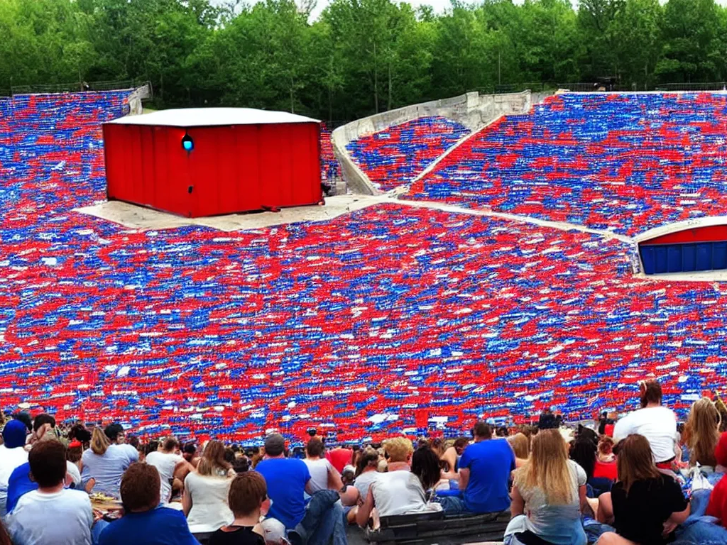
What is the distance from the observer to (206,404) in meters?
19.0

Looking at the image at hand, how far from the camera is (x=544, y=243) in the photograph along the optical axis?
31.5 metres

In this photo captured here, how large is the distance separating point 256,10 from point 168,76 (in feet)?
28.8

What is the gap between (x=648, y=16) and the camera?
64.0 m

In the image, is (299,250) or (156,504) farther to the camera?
(299,250)

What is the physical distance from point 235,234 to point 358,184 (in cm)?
1076

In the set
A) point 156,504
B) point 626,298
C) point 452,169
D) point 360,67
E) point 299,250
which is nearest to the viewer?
point 156,504

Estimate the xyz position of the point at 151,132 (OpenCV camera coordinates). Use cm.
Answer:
(-802, -531, 3741)

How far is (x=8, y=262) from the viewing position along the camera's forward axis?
2985 cm

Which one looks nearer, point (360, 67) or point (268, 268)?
point (268, 268)

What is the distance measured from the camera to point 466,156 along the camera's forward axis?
4344cm

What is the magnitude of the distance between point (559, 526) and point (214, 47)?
61625 millimetres

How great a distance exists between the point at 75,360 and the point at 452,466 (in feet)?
41.9

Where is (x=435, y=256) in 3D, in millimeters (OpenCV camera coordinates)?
(2210, -490, 30376)

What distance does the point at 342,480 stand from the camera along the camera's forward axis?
10.8 m

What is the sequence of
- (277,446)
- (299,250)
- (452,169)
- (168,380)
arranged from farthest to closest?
(452,169)
(299,250)
(168,380)
(277,446)

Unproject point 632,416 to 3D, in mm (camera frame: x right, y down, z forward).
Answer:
(2605, 1390, 9589)

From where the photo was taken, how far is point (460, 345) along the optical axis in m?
22.4

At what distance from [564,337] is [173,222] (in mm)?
16935

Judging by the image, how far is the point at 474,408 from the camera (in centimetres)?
1808

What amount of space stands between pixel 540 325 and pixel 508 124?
23.8 m

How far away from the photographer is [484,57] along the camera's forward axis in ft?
222

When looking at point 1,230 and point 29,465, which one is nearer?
point 29,465
